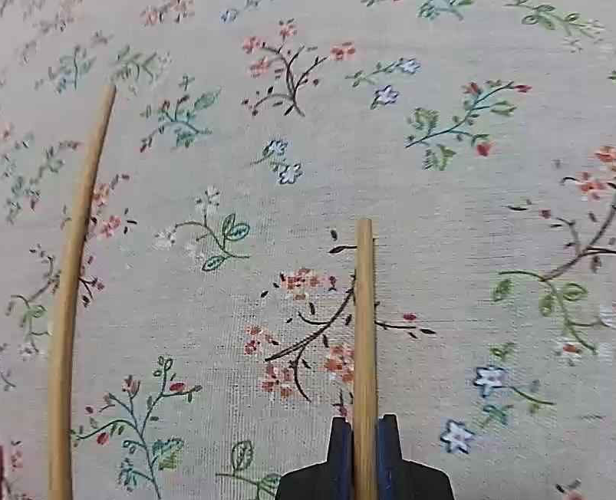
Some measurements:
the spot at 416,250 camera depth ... 14.2 cm
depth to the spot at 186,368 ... 14.6 cm
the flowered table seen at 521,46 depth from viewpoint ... 16.6 cm
